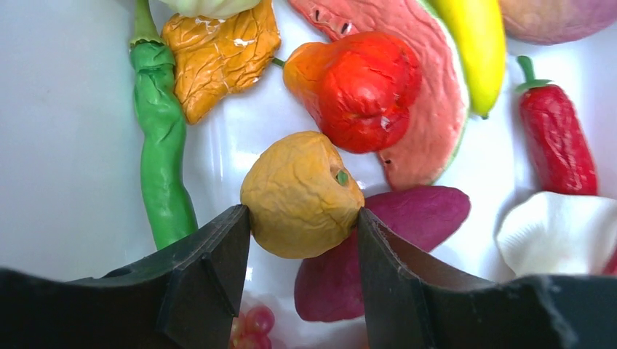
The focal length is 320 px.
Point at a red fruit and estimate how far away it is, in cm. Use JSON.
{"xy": [364, 91], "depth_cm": 13.8}
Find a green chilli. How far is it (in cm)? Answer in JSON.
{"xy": [164, 167], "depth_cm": 16.1}
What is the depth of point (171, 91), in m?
0.17
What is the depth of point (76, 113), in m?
0.13
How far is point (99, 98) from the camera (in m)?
0.14
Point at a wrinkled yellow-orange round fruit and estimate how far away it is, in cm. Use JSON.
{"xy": [298, 189], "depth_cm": 13.0}
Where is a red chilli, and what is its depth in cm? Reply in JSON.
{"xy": [556, 142], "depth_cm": 18.1}
